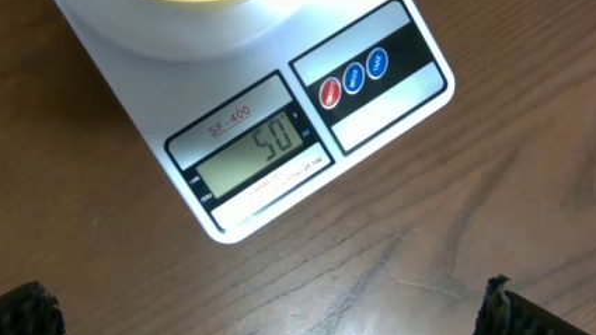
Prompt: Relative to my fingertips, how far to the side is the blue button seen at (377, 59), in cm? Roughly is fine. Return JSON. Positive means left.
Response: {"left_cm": -5}

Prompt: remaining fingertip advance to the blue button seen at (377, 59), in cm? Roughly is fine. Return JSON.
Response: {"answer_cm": 16}

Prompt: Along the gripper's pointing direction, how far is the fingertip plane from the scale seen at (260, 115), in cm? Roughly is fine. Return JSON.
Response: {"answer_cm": 14}

